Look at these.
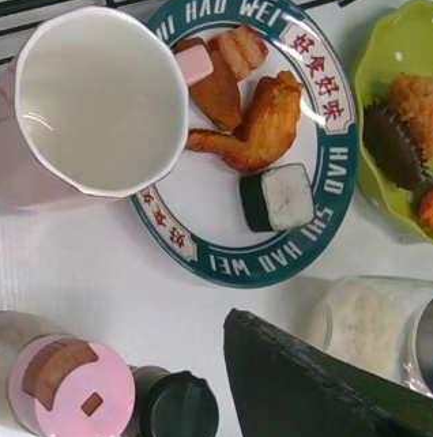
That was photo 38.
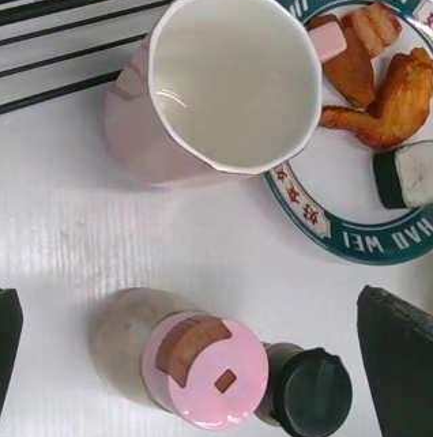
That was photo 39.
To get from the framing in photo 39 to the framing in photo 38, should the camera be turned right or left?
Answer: right
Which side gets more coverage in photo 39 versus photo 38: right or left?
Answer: left
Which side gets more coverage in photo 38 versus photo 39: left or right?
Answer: right
